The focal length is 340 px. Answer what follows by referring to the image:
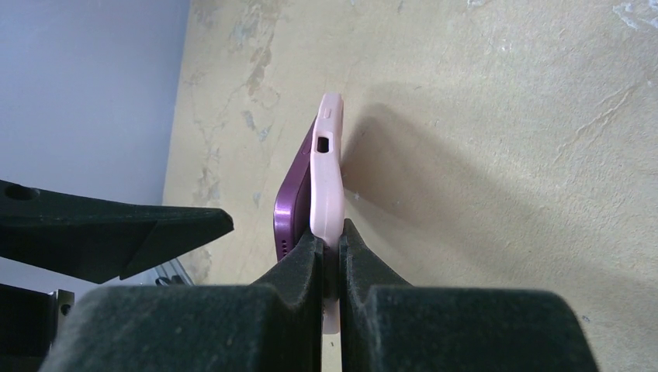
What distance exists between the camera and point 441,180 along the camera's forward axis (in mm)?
203

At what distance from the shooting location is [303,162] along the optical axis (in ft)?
0.464

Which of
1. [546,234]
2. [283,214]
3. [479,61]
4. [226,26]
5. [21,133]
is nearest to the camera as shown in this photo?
[283,214]

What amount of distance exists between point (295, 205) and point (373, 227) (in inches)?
5.11

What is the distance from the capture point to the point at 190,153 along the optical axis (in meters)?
0.528

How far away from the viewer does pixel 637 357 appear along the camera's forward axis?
0.442 feet

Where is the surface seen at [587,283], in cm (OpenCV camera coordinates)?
(11.1, 4.1, 14.7)

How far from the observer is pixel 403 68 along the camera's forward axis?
8.91 inches

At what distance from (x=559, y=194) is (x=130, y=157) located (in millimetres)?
656

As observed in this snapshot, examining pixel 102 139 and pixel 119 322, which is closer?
pixel 119 322

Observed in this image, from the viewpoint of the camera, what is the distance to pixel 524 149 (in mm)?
169

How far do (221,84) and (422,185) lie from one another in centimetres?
34.2

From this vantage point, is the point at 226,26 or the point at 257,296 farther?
the point at 226,26

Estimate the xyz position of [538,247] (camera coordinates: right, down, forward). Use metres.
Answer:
(0.099, 0.027, 0.163)

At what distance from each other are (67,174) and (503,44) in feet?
2.161

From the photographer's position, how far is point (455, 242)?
0.195 m

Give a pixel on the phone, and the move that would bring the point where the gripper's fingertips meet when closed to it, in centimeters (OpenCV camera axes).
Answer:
(291, 201), offset (-1.4, -1.1, -2.9)

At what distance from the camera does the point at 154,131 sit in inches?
24.14
